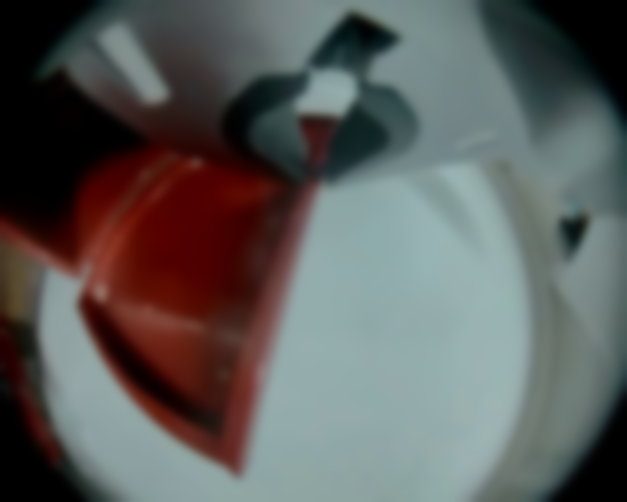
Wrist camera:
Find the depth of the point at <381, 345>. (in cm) 10.8 centimeters.
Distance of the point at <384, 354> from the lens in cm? 10.5 centimeters.
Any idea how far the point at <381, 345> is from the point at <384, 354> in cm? 0.9 centimeters.
